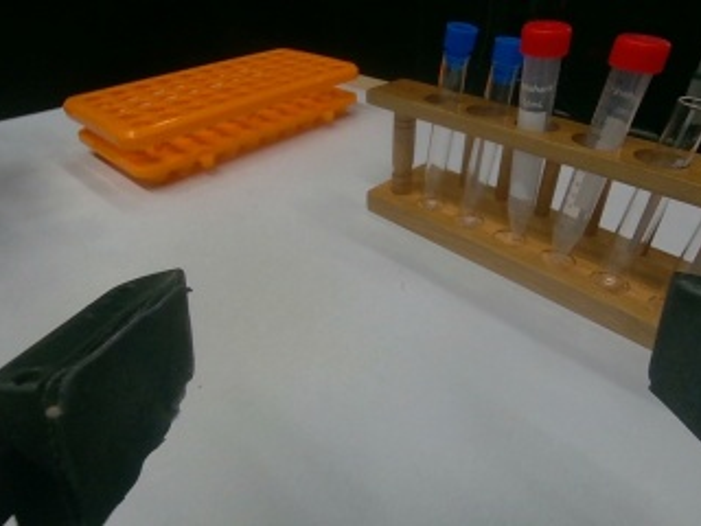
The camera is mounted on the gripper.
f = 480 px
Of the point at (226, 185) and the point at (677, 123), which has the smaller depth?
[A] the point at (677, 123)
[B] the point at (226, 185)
A
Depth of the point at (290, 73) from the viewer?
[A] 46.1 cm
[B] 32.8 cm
A
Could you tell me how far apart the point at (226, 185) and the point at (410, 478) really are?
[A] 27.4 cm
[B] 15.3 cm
A
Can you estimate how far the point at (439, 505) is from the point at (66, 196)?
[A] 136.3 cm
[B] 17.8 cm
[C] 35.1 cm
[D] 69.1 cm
C
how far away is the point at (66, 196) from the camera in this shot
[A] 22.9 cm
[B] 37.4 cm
B
